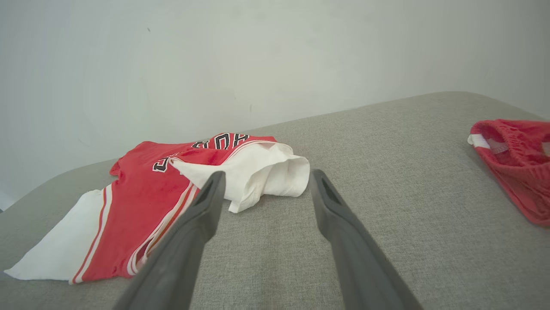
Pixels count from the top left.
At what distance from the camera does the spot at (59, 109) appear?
~62.5 cm

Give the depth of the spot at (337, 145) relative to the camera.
~30.1 cm

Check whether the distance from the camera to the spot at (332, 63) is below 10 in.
No

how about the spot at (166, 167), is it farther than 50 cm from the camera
No

